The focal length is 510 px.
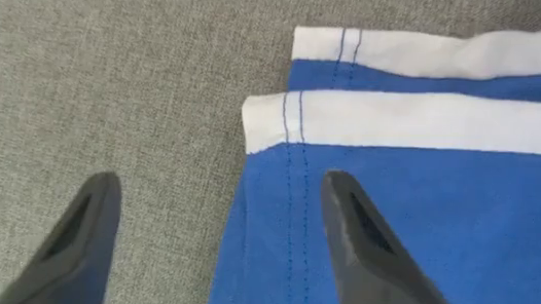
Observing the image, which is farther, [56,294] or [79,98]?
[79,98]

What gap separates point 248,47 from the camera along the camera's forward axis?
171mm

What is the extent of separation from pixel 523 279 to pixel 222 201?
0.297 feet

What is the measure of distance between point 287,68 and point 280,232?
0.055 meters

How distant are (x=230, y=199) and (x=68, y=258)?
9.2cm

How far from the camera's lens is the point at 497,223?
0.138 m

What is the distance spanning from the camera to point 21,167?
18.7 cm

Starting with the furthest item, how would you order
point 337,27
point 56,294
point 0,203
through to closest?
1. point 0,203
2. point 337,27
3. point 56,294

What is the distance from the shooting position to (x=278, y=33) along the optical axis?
17.0cm

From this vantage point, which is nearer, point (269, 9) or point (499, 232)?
point (499, 232)

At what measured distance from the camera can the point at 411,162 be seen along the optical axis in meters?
0.144

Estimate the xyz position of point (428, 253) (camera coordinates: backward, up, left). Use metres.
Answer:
(-0.142, -0.027, -0.043)

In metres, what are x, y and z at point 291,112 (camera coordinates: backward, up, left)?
(-0.155, 0.012, -0.007)

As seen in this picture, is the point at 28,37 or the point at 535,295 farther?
the point at 28,37

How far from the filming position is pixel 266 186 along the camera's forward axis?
0.507ft

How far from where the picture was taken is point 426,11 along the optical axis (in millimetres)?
163

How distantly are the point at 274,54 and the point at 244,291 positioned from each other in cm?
7.7

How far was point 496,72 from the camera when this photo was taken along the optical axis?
14.6 centimetres

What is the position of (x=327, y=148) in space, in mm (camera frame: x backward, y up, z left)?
(-151, 1, -17)

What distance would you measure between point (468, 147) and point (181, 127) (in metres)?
0.092

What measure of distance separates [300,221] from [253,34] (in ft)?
0.216

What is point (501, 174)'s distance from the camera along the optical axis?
139 millimetres

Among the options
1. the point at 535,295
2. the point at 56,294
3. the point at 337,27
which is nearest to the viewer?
the point at 56,294
